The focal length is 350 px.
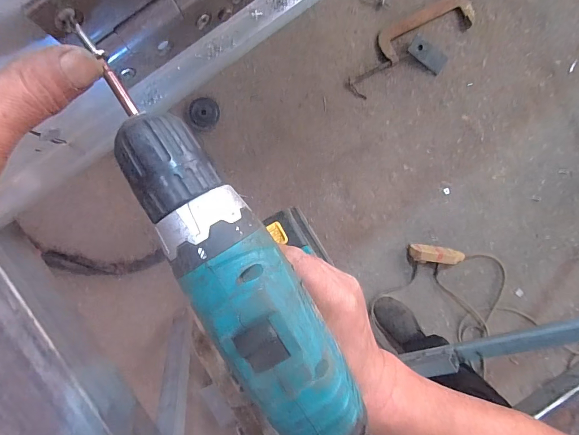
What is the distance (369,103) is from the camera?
1.127m

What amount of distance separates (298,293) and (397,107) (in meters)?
1.089

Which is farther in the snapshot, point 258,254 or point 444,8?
point 444,8

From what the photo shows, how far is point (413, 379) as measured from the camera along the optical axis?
0.252m

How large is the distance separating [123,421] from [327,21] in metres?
1.172

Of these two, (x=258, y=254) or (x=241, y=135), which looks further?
(x=241, y=135)

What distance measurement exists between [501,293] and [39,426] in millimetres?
1283

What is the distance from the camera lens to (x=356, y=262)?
113.4 cm

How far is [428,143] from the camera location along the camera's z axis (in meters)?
1.142

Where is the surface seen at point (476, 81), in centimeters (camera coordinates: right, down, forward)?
(61.7, -44.8, 114.8)

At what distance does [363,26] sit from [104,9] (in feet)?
3.681

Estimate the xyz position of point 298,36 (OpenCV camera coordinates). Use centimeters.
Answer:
(2.9, -57.0, 110.8)

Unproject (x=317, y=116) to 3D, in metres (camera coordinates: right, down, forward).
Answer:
(0.092, -0.325, 1.125)

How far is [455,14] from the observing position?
44.65 inches

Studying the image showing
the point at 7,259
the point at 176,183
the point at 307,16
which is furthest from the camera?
the point at 307,16

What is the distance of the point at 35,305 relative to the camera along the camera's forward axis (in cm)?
29.7

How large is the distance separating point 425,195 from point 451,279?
0.290 metres

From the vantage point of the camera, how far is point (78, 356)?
1.010 ft

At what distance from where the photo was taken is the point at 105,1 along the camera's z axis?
17.4 cm

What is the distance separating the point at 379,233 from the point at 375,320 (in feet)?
0.917

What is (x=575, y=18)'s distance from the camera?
1.163 metres

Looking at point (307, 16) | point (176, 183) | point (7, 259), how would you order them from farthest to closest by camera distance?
point (307, 16), point (7, 259), point (176, 183)
